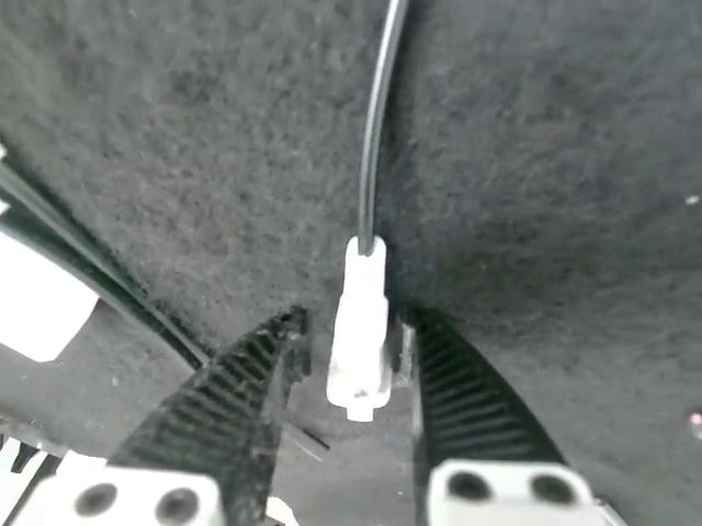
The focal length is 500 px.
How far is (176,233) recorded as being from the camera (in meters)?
0.118

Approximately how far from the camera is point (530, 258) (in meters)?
0.100

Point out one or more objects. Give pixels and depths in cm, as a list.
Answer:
- small white plug [361, 339]: 11.0 cm

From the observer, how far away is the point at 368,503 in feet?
0.720

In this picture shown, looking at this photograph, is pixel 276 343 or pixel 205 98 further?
pixel 276 343

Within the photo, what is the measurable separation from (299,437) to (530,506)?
0.395ft

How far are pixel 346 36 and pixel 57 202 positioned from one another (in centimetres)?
8.3

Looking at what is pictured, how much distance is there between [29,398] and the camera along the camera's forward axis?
0.218 m

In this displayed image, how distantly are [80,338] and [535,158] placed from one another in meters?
0.152

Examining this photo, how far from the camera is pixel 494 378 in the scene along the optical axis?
0.100m

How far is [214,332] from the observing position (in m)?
0.145

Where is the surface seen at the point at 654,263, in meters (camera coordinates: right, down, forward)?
(0.059, 0.001, 0.095)

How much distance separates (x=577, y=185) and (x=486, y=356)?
0.054m

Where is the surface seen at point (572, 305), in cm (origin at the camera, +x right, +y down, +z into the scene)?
(4.9, 1.1, 10.7)

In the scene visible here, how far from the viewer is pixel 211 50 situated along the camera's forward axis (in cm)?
8.4

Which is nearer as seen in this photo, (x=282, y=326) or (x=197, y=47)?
(x=197, y=47)

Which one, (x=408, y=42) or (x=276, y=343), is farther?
(x=276, y=343)

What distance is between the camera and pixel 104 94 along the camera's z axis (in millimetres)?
95
